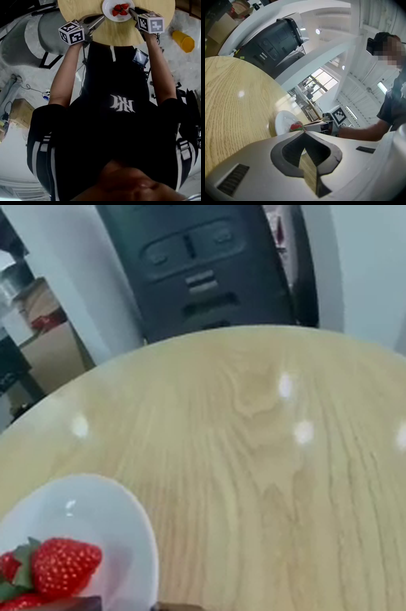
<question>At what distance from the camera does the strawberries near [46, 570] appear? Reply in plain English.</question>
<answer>The depth of the strawberries near [46, 570] is 80 millimetres.</answer>
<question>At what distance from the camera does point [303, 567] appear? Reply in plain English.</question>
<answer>The depth of point [303, 567] is 89 millimetres.</answer>
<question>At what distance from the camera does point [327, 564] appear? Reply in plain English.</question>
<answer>The depth of point [327, 564] is 89 millimetres.</answer>
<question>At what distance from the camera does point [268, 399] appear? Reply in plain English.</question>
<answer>The depth of point [268, 399] is 193 millimetres.</answer>
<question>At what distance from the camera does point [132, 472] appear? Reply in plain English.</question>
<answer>The depth of point [132, 472] is 157 millimetres.</answer>
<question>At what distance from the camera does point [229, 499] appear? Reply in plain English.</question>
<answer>The depth of point [229, 499] is 125 millimetres.</answer>
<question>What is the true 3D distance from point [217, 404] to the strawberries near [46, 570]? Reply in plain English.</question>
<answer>The direct distance between point [217, 404] and the strawberries near [46, 570] works out to 168 millimetres.</answer>
